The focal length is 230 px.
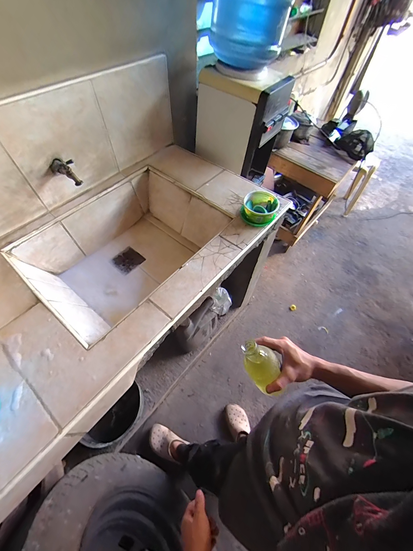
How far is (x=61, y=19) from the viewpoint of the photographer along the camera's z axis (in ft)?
1.832

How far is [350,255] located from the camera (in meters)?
2.010

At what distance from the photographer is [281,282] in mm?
1730

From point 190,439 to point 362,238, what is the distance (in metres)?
2.207

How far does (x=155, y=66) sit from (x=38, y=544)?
141.6cm

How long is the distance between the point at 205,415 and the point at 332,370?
3.260 ft

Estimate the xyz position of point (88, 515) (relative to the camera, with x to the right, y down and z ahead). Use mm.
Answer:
(-338, 690, 649)

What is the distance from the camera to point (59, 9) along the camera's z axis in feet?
1.793

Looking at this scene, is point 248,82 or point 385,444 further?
point 248,82

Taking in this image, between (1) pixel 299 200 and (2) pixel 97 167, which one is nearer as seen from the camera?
(2) pixel 97 167

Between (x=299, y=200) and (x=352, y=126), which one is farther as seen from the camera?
(x=299, y=200)

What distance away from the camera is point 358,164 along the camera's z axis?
69.49 inches

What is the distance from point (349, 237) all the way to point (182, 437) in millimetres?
2115

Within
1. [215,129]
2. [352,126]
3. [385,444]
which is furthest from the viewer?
[352,126]

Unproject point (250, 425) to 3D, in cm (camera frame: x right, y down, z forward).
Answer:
(22.5, 76.7, 115.7)

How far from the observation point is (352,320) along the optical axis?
63.62 inches

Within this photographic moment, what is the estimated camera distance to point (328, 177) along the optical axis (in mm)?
1338

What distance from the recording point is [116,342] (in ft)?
1.742

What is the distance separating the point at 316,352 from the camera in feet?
5.295

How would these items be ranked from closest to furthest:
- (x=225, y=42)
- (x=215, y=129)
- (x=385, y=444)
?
(x=385, y=444) < (x=225, y=42) < (x=215, y=129)

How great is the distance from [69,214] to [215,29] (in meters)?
0.804

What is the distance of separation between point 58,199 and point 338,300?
71.54 inches

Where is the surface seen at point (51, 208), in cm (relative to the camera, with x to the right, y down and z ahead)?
(-54.4, -23.6, 79.3)
